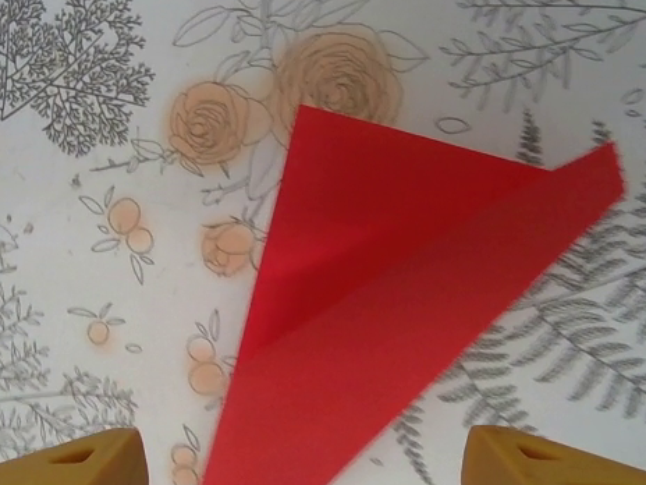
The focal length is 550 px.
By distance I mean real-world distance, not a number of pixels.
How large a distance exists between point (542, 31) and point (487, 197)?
0.153 ft

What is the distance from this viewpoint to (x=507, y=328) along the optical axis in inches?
6.24

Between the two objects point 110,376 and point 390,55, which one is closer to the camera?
point 390,55

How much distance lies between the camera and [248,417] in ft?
0.569

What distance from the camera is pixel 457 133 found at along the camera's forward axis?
0.158 metres

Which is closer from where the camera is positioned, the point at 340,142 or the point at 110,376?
the point at 340,142

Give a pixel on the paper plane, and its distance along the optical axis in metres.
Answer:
(384, 314), 0.162 metres

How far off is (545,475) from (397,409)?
0.093 metres

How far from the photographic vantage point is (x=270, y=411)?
17.1cm

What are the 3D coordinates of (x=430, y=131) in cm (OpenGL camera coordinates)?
(3.1, 3.2, -16.0)

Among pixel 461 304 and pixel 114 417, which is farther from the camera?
pixel 114 417

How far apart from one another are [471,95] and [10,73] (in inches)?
6.17

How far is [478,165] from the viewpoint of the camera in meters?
0.157

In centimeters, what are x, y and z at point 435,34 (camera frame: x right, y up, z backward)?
(3.2, 5.9, -15.8)

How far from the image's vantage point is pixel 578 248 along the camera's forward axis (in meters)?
0.153

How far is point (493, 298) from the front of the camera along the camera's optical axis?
15.7 centimetres

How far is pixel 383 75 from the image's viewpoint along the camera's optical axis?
0.162 meters

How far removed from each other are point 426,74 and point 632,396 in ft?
0.349
